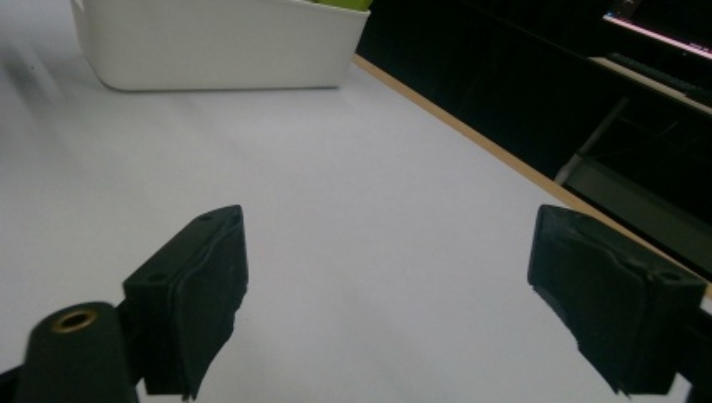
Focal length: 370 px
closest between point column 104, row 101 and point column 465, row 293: point column 465, row 293
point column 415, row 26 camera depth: 151.9 cm
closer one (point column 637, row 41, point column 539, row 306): point column 539, row 306
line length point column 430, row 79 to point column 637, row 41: 75.5 cm
